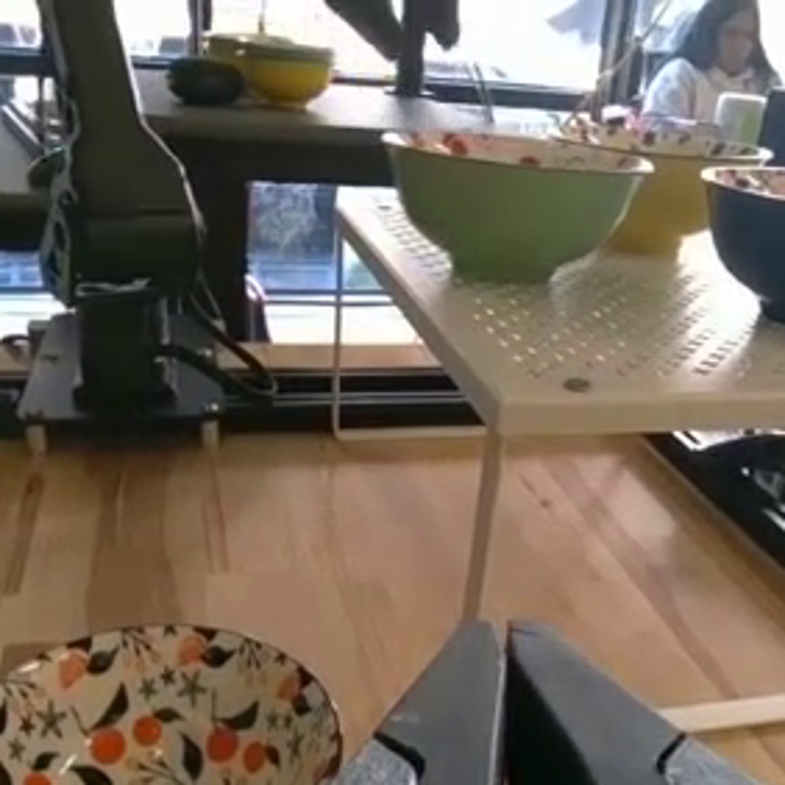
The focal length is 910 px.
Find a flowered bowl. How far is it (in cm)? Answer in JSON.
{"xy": [513, 199], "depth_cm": 36.1}
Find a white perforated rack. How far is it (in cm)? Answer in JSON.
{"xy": [633, 349], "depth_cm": 33.9}
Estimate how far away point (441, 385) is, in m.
0.679
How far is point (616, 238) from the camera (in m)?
0.490
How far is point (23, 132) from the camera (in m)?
1.176
